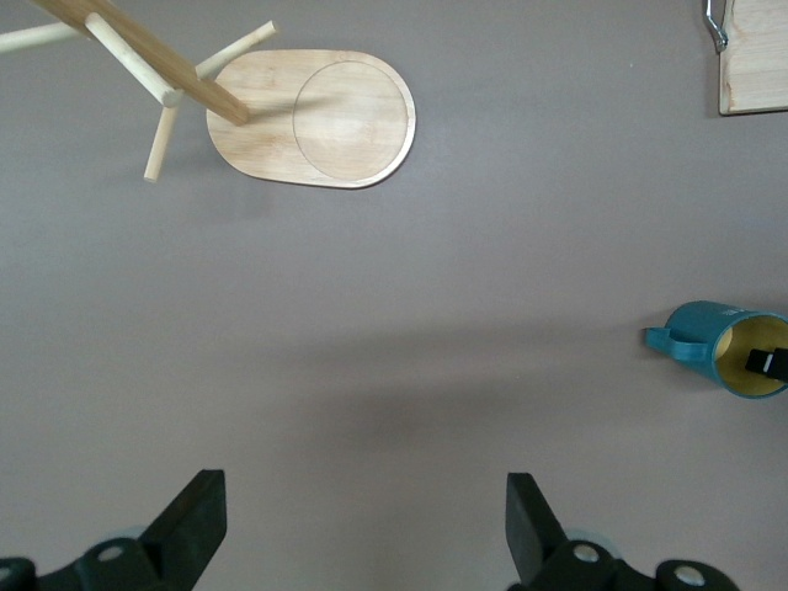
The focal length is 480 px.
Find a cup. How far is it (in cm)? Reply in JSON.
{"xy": [709, 337], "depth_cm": 43.9}
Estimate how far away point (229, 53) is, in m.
0.363
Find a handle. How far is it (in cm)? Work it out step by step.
Location: (658, 337)
Endpoints: (646, 334), (707, 358)
Size in pixels = sqrt((707 - 646)**2 + (358 - 334)**2) = 66 px
Real size ~ 6.8 cm
Distance = focal length * real size / size in pixels = 480 * 6.8 / 66 = 49.5 cm
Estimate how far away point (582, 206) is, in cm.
50.5
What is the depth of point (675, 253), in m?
0.509
